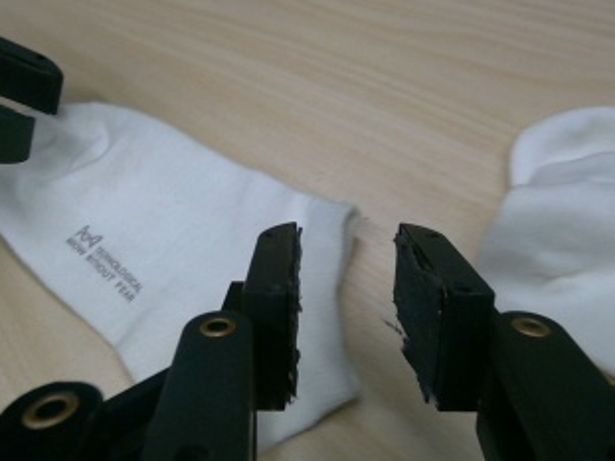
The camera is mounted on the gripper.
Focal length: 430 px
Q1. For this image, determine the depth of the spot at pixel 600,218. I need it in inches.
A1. 5.0 in

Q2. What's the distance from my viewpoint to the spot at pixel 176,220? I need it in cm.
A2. 16.5 cm

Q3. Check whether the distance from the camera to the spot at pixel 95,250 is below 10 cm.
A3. no

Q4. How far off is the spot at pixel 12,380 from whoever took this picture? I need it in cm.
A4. 14.5 cm

